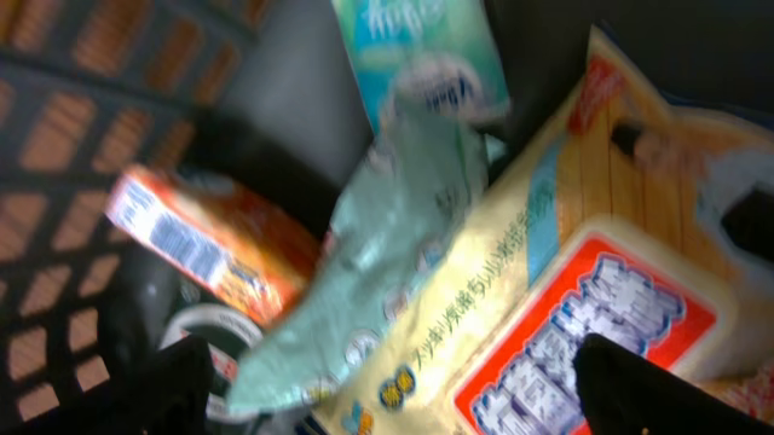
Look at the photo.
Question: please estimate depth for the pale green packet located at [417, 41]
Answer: 0.143 m

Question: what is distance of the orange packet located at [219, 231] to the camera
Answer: 0.132 m

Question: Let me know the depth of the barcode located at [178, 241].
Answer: 0.133 m

